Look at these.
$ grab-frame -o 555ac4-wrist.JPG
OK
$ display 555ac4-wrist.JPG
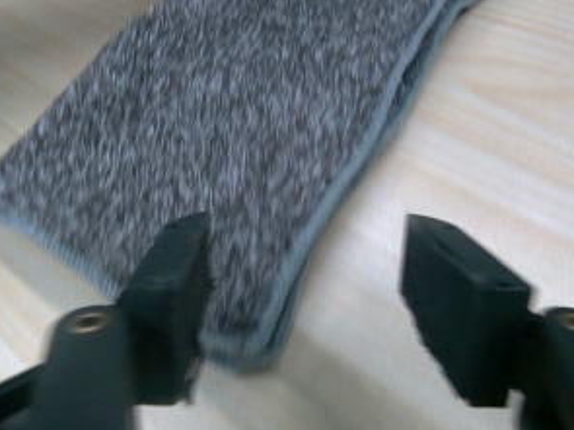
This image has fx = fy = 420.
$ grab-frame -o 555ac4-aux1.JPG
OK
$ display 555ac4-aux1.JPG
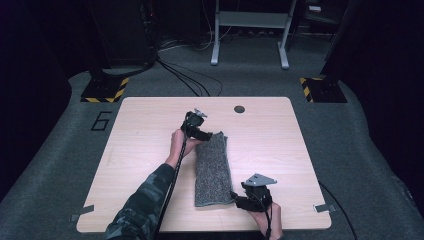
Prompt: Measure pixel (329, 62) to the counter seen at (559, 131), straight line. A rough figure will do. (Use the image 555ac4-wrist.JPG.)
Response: ~101mm

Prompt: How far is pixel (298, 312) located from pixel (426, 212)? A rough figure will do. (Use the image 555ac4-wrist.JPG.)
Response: ~61mm

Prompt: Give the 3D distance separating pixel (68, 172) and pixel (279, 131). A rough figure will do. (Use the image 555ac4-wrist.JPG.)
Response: ~90mm

